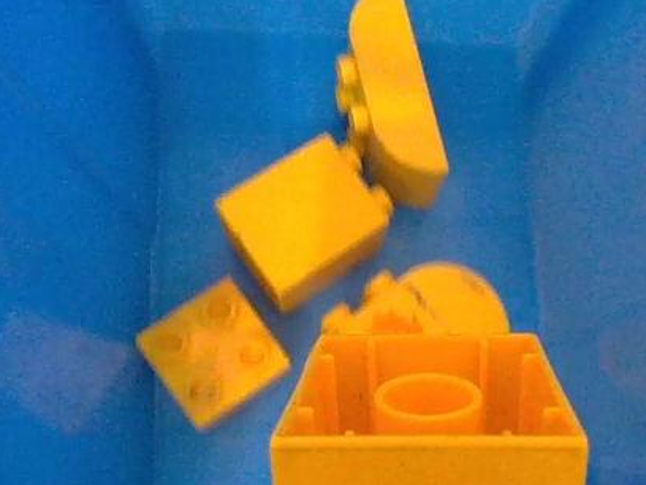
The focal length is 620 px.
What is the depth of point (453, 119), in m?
0.220
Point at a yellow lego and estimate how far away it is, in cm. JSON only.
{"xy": [212, 354], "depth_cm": 17.6}
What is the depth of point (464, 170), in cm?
21.8
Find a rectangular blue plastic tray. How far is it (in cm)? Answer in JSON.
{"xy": [103, 87], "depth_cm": 15.4}
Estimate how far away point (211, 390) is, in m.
0.176
